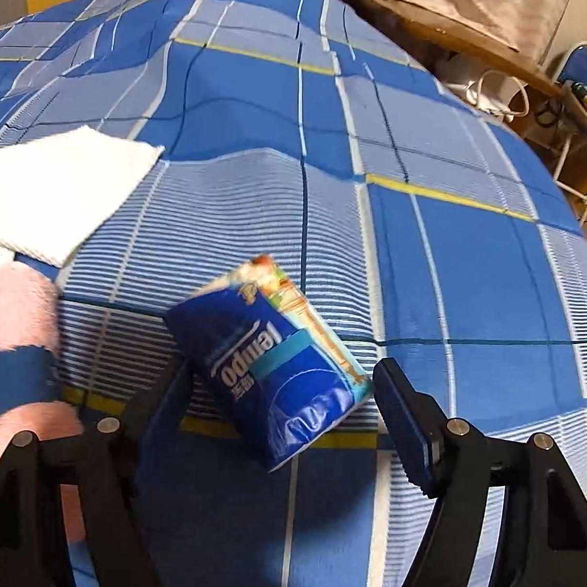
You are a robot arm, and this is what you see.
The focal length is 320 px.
To grasp the blue tissue pack, what opening width is needed?
I'd say 5.0 cm.
how far the roll @ (15, 323) from the blue tissue pack @ (274, 354)
Around 10.5 cm.
So how far away from us is the blue tissue pack in this picture?
The blue tissue pack sits about 11.1 cm away.
What is the depth value of the roll?
Maybe 9.3 cm.
